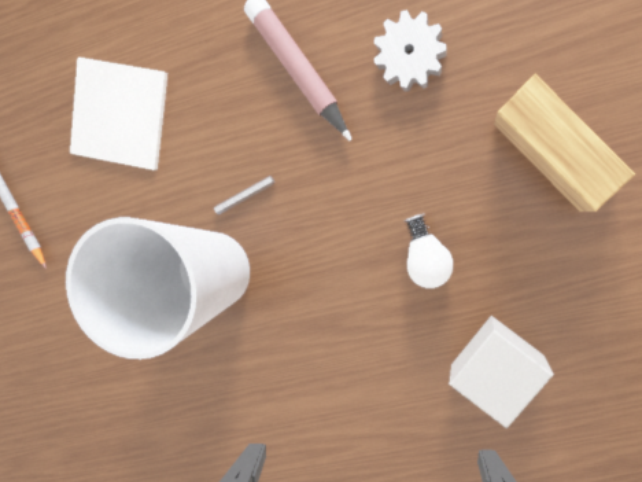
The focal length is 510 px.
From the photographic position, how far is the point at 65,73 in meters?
0.46

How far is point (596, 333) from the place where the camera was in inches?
13.90

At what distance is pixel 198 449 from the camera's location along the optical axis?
0.45 m

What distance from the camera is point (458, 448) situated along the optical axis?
38.7 centimetres

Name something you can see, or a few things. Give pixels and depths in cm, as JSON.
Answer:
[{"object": "marker", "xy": [295, 62], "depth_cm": 39.0}, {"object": "gear", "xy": [405, 41], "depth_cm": 36.9}, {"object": "cup", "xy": [151, 283], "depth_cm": 41.0}, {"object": "tile", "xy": [118, 113], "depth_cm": 44.8}, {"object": "block", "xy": [500, 372], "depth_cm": 32.8}, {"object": "bulb", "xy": [427, 256], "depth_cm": 35.6}]

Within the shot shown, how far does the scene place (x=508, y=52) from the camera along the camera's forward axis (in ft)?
1.19

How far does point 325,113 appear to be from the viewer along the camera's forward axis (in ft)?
1.27

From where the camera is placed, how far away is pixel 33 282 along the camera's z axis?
0.49m

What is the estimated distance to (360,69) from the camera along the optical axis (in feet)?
1.29
